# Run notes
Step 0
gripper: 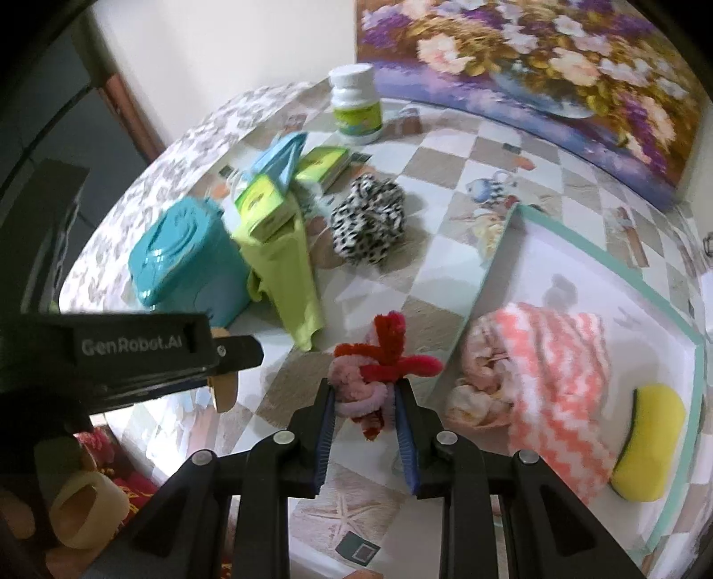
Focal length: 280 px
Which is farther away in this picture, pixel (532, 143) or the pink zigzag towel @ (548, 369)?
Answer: Pixel (532, 143).
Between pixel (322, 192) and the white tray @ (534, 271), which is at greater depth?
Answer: Pixel (322, 192).
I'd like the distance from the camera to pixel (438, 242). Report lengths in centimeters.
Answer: 22.8 cm.
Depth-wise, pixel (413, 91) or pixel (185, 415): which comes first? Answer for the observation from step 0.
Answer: Pixel (185, 415).
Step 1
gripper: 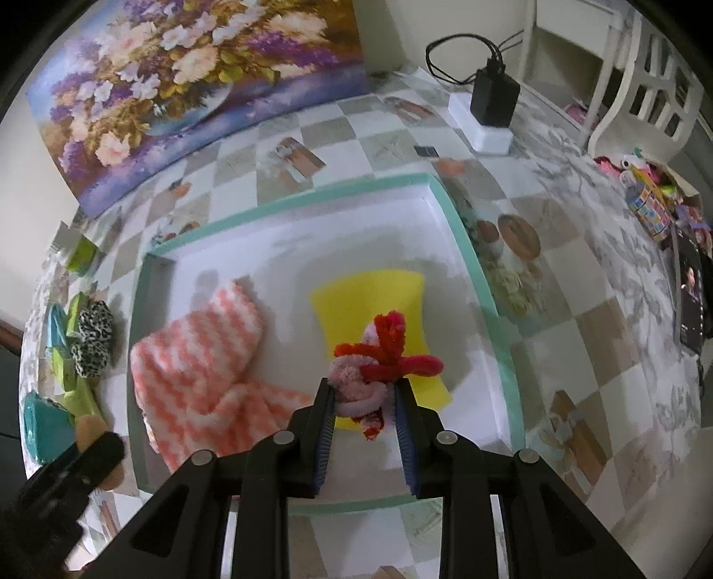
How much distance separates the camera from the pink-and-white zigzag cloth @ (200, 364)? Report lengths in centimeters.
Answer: 16.8 cm.
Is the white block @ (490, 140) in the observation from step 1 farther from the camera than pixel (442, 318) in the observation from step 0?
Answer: Yep.
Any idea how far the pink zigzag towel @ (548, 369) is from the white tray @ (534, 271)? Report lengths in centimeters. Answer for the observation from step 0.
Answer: 10.2 cm.
